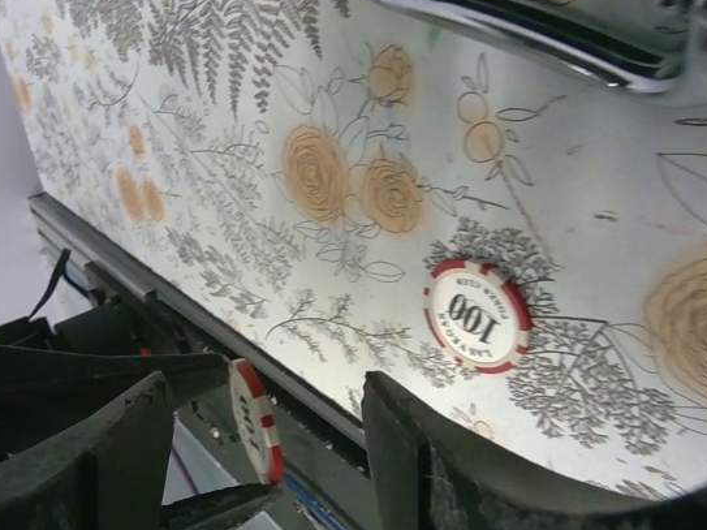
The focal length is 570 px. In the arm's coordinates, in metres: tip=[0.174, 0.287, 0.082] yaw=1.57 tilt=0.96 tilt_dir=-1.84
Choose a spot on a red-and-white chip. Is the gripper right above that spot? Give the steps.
Red-and-white chip: pixel (251, 406)
Spot straight below the gripper: (454, 282)
Gap right in the image ≈ -0.008 m
Gap up in the image ≈ -0.018 m
Image right, in the arm's axes = (cos(yaw), sin(yaw)) = (cos(1.57), sin(1.57)) = (0.001, 1.000)
Image up, in the arm's axes = (-sin(yaw), cos(yaw)) = (-1.000, 0.001)
Move = gap right * image right + gap up * image up = -0.008 * (0.001, 1.000) + (-0.018) * (-1.000, 0.001) = (0.018, -0.008) m
New position = tip + move = (0.174, 0.287) + (0.018, -0.008) = (0.192, 0.279) m
Distance to move = sqrt(0.018^2 + (-0.008)^2) = 0.01970 m
Lined up (within 0.02 m)? 0.01970 < 0.02, so yes
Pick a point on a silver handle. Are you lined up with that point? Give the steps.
Silver handle: pixel (685, 78)
Spot straight below the gripper: (454, 282)
Gap right in the image ≈ 0.046 m
Gap up in the image ≈ 0.075 m
Image right, in the arm's axes = (cos(yaw), sin(yaw)) = (cos(1.57), sin(1.57)) = (0.001, 1.000)
Image up, in the arm's axes = (-sin(yaw), cos(yaw)) = (-1.000, 0.001)
Move = gap right * image right + gap up * image up = 0.046 * (0.001, 1.000) + 0.075 * (-1.000, 0.001) = (-0.075, 0.046) m
New position = tip + move = (0.174, 0.287) + (-0.075, 0.046) = (0.099, 0.333) m
Distance to move = sqrt((-0.075)^2 + 0.046^2) = 0.088 m
Lined up (within 0.02 m)? 0.088 >= 0.02, so no
